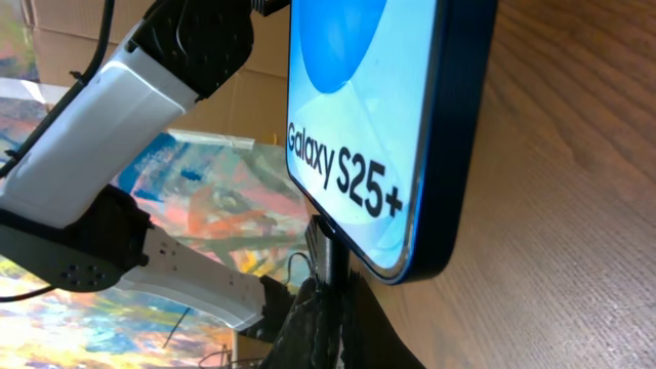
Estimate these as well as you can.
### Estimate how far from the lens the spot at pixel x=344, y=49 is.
0.067 m.

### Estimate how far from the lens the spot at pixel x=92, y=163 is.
0.252 m.

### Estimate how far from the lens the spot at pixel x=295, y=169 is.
0.105 m.

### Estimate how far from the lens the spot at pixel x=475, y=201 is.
0.320 m.

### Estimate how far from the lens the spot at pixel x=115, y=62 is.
0.208 m.

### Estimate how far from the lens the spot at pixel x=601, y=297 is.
0.215 m.

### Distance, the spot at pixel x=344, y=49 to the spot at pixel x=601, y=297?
0.251 m.

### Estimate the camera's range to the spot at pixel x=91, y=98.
0.221 m.

